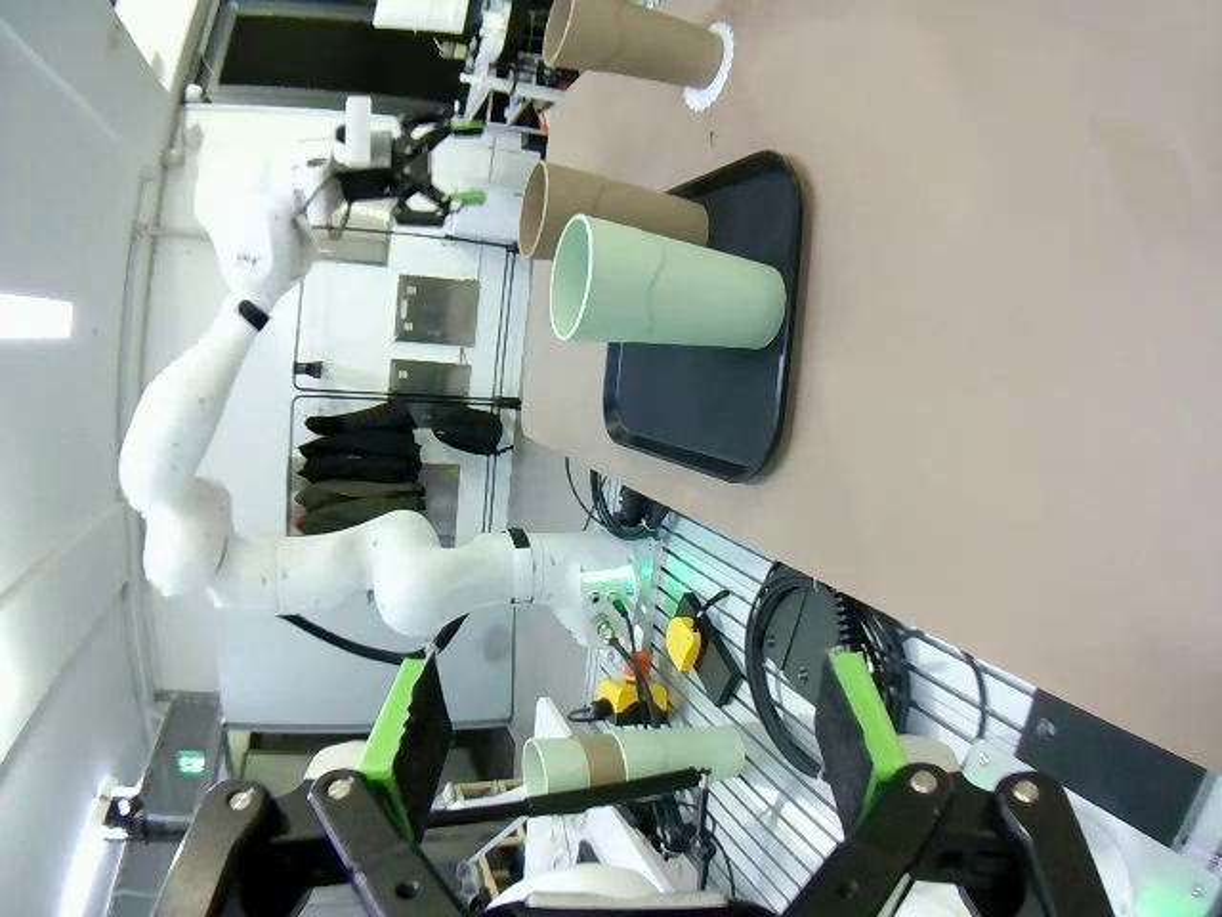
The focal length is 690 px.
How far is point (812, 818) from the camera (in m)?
0.65
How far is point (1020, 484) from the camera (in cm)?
30.5
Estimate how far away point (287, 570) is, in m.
0.88
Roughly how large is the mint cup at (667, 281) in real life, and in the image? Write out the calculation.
True size ~ 17.1 cm
Endpoints: (552, 276), (783, 287)
Size in pixels = sqrt((783 - 552)**2 + (287 - 276)**2) = 231 px
